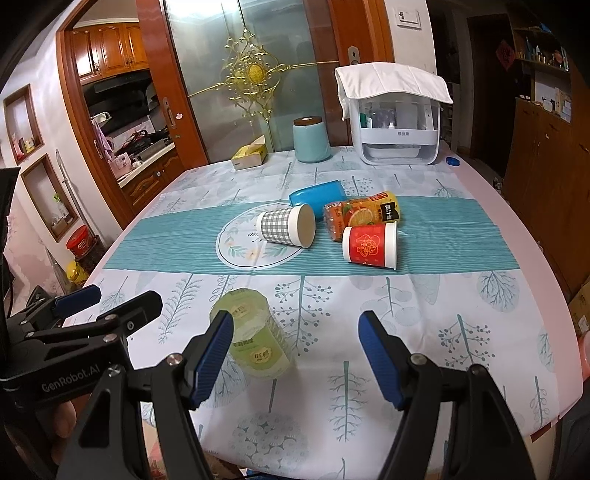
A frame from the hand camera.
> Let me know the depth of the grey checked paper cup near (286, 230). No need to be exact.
Estimated at 36cm.
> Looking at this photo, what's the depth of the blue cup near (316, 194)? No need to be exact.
Looks like 41cm.
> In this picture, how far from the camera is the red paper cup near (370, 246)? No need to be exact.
Approximately 30cm.
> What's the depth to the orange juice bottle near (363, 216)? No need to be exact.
Close to 35cm.
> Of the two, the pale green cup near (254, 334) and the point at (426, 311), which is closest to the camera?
The pale green cup near (254, 334) is nearer.
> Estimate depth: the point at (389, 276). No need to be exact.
It's about 31cm away.
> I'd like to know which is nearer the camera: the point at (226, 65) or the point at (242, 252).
That would be the point at (242, 252).
